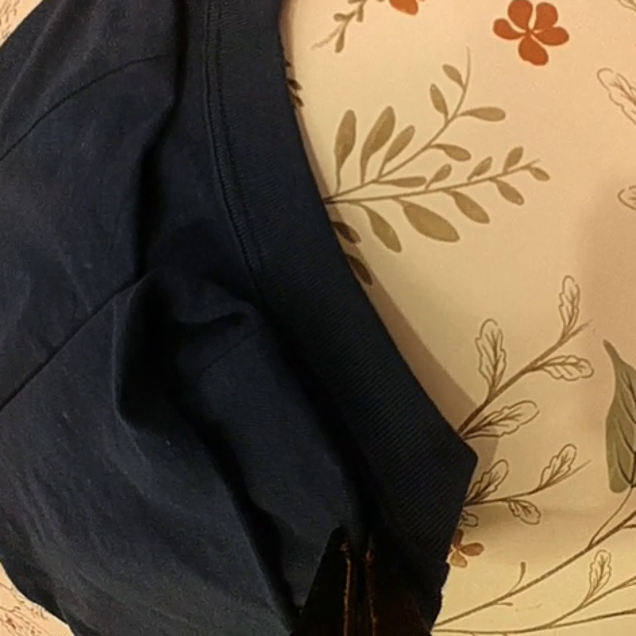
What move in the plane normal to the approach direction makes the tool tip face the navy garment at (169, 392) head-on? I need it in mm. Move 50 mm to the left and 18 mm up.
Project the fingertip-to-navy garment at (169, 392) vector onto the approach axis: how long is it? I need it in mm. The navy garment at (169, 392) is 32 mm ahead.
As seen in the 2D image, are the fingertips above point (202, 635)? Yes.
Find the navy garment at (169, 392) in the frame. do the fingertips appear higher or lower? In the frame, the fingertips appear lower than the navy garment at (169, 392).
